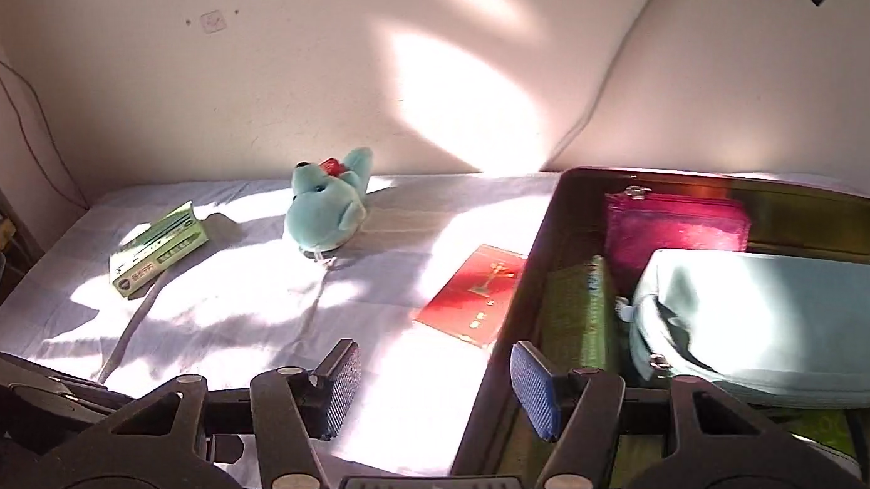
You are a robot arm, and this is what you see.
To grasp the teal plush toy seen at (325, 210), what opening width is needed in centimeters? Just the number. 6.8
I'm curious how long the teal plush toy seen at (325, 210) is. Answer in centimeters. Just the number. 9.9
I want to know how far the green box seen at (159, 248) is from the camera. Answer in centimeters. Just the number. 43.3
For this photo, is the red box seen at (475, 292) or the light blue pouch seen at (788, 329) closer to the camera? light blue pouch
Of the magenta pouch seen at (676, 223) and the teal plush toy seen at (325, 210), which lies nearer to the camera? magenta pouch
